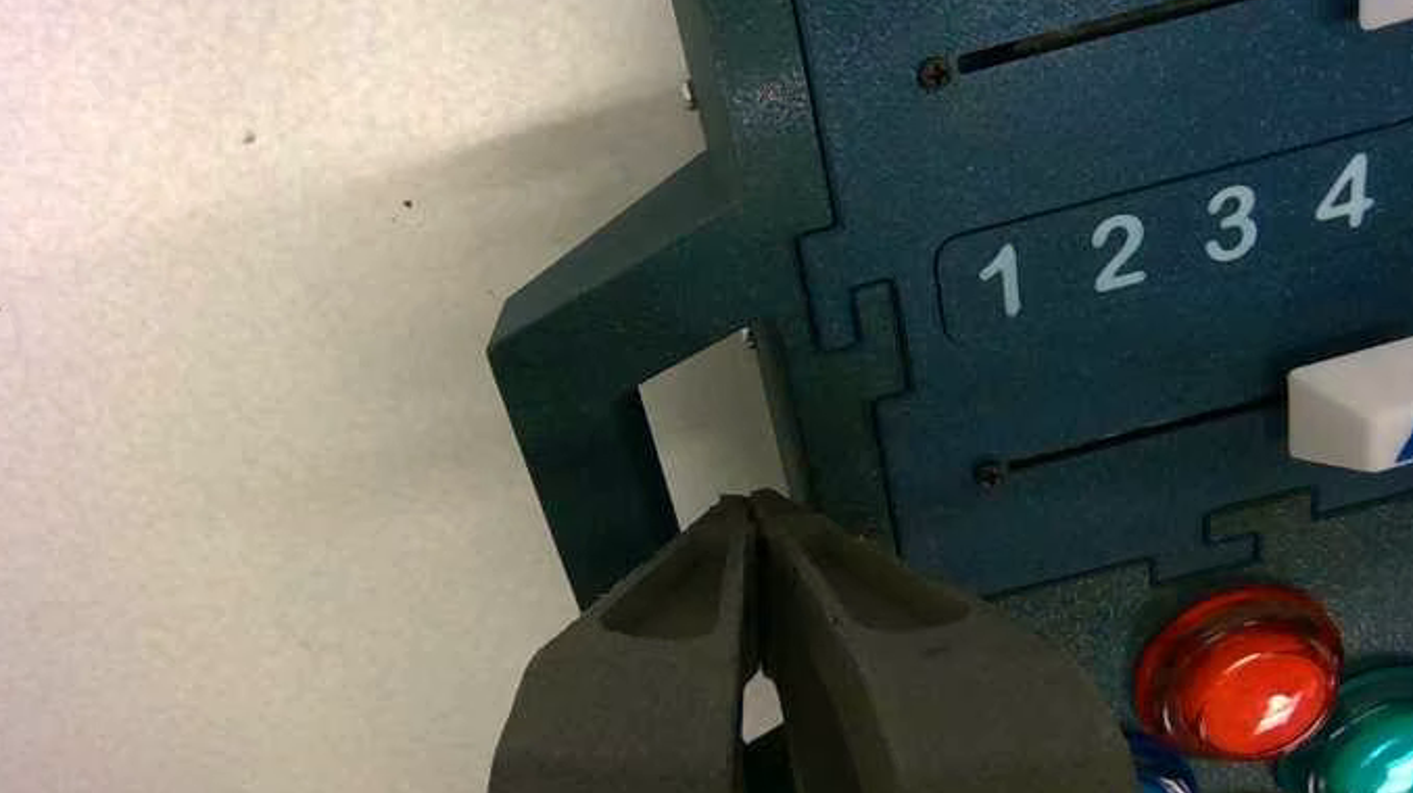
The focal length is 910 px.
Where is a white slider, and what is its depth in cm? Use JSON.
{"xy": [1384, 405], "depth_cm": 11.4}
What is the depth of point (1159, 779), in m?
0.149
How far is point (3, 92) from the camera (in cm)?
17.9
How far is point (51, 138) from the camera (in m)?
0.183
